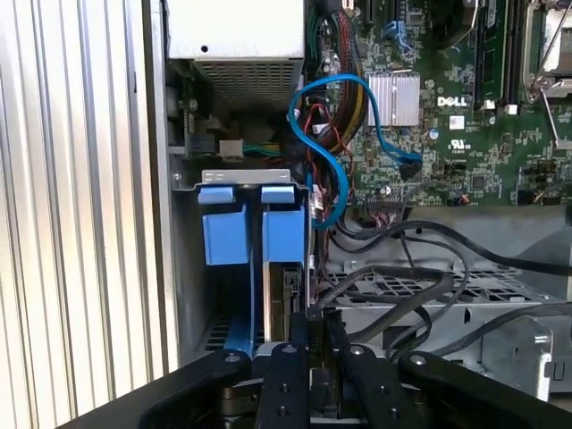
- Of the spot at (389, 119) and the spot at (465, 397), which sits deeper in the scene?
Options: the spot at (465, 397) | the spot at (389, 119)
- the spot at (389, 119)
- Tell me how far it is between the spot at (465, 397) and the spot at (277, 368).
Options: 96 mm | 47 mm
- 47 mm
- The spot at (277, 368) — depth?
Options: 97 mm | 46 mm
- 97 mm
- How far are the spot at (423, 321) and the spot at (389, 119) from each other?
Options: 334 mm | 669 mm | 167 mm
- 167 mm
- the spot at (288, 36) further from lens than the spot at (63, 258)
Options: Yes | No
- No
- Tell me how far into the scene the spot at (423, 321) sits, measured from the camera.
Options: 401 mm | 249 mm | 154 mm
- 249 mm
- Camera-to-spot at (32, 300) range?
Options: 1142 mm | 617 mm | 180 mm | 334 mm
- 334 mm
